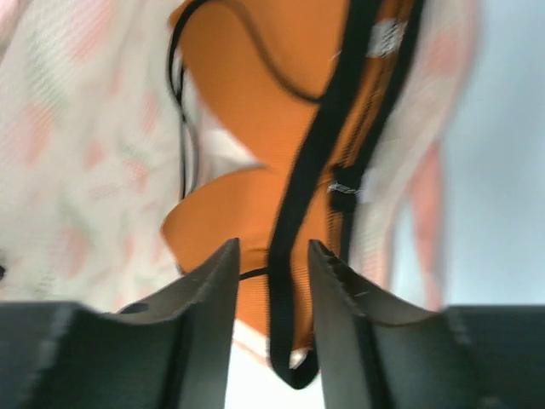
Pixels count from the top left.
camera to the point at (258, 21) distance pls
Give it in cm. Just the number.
20.0
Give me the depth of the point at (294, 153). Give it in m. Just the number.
0.210
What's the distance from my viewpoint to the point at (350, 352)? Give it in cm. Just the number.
6.5
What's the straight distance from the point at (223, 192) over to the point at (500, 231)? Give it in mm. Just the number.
167
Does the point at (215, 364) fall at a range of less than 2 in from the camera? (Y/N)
N
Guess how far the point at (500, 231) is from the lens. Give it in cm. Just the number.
16.6
